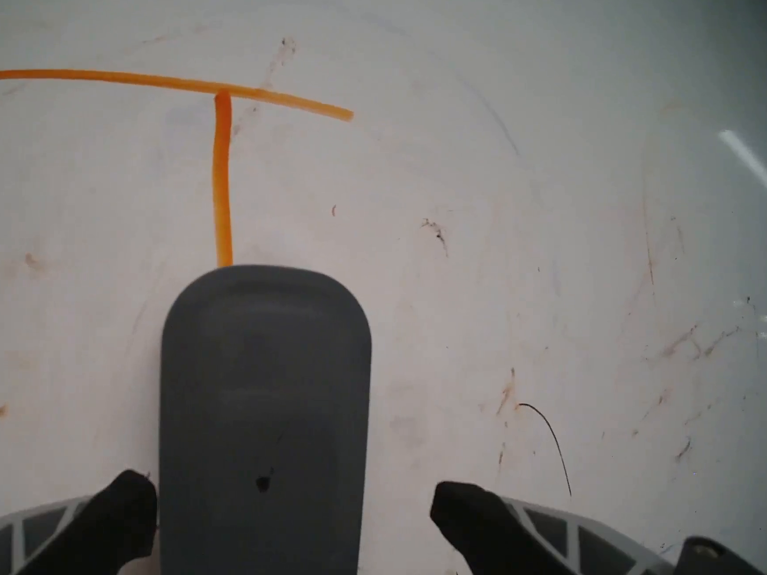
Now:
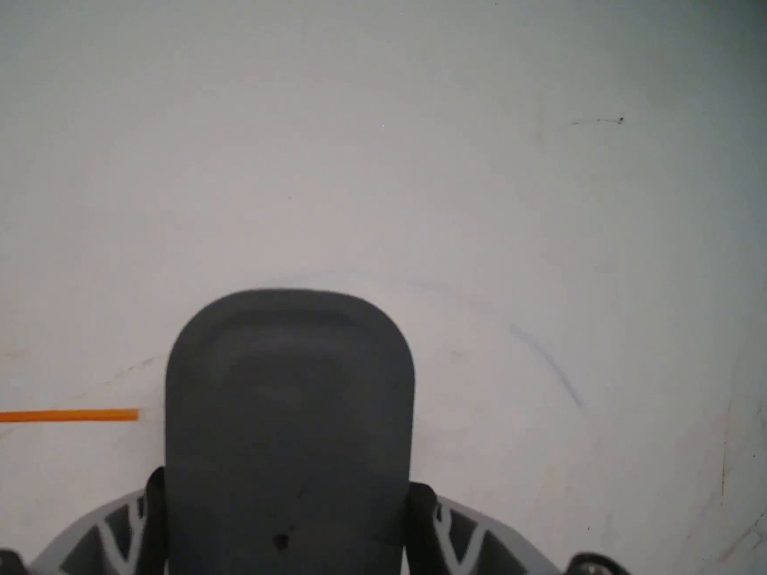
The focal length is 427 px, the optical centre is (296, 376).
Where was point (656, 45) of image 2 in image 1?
out of view
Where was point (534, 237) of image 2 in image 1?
[465, 17]
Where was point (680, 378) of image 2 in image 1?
[594, 158]
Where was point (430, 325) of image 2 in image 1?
[393, 54]
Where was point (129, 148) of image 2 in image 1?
out of view
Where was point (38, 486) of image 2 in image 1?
[41, 138]
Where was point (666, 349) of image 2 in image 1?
[579, 130]
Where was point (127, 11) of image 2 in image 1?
out of view
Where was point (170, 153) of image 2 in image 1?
out of view
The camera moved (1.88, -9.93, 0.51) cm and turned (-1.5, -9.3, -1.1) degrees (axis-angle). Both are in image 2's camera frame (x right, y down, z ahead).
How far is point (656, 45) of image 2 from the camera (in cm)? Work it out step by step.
Same point in image 1: out of view, so can't triangulate
Depth ~ 11.8 cm
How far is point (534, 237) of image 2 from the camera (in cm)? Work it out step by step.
Same point in image 1: (465, 17)
Lens distortion: too large to triangulate
Depth ~ 12.1 cm
